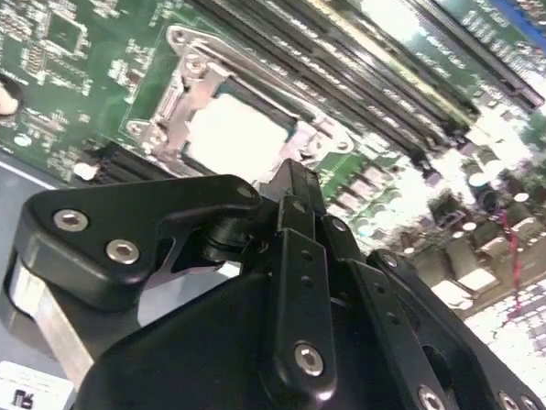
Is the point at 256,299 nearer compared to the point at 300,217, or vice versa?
the point at 256,299

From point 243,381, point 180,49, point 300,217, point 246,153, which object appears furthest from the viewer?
point 246,153

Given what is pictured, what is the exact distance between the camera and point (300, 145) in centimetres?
18.7

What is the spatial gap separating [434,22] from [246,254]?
0.121 metres

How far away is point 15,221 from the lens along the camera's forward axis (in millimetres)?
195

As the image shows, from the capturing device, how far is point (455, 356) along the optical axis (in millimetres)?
91

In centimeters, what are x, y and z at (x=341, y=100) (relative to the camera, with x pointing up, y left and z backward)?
(5.0, -3.3, -17.3)

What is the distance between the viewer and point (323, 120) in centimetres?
18.1

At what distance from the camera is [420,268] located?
0.754ft

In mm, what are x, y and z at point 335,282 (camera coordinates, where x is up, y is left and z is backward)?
(-22, -18, -103)

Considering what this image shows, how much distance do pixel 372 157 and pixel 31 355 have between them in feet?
0.624

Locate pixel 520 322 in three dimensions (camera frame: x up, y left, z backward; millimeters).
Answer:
(-63, -133, -194)

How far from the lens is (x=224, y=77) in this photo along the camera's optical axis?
0.168 meters

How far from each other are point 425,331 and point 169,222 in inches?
2.91

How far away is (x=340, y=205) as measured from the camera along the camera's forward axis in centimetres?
20.9

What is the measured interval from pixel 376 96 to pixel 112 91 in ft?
0.434

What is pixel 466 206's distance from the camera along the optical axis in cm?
20.8

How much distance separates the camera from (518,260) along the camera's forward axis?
0.664ft

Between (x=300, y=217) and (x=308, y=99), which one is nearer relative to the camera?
(x=300, y=217)

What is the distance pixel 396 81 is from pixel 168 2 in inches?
4.22

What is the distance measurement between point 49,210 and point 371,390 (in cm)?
7.2

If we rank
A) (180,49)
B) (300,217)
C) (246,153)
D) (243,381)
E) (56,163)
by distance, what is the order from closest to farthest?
(243,381) → (300,217) → (180,49) → (246,153) → (56,163)

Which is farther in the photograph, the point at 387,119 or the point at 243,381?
the point at 387,119
